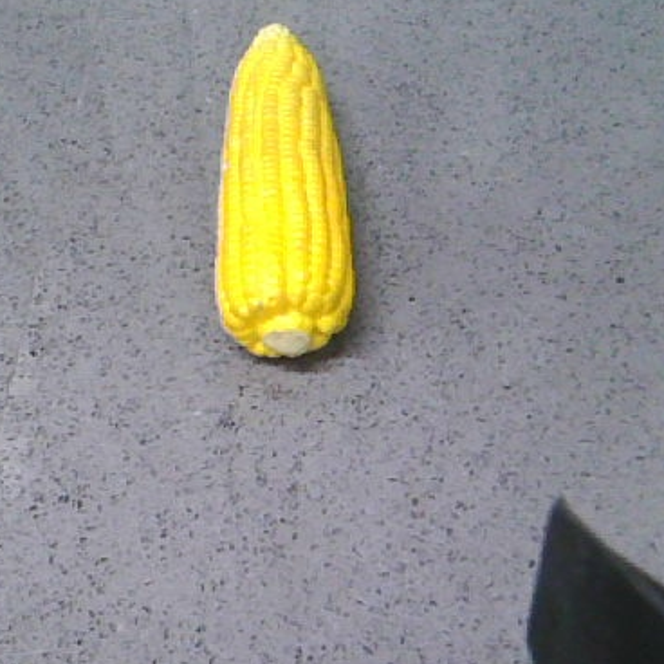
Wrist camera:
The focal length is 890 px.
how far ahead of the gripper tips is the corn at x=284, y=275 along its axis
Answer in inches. ~8.0 inches
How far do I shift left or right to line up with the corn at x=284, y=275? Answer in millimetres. right by 15 millimetres
